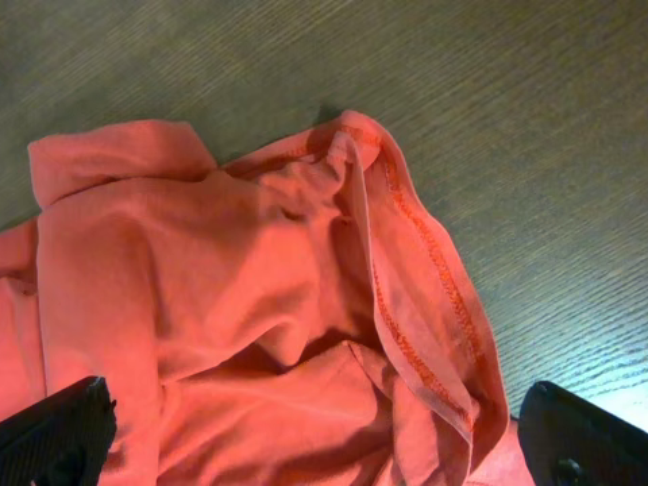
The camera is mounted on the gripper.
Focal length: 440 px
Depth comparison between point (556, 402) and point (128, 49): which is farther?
point (128, 49)
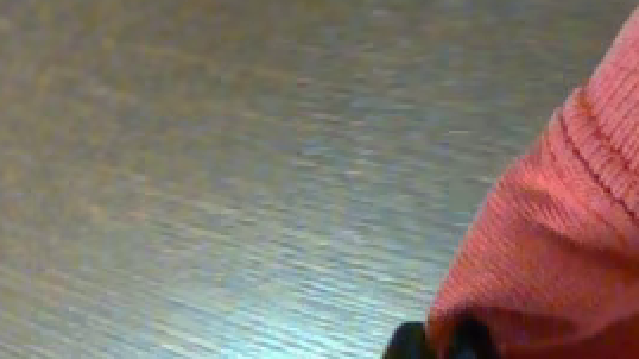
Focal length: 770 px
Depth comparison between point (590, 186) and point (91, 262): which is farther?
point (91, 262)
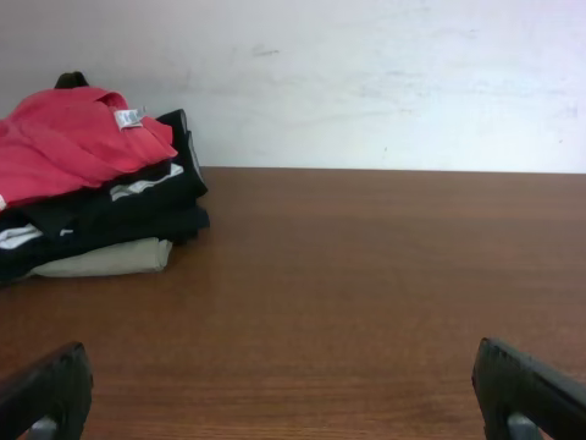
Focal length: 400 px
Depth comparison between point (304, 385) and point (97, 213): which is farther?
point (97, 213)
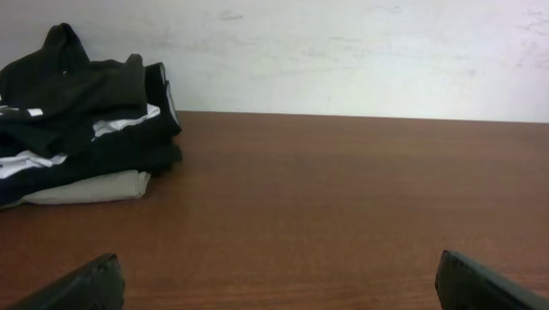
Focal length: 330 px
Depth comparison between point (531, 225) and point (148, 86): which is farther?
point (148, 86)
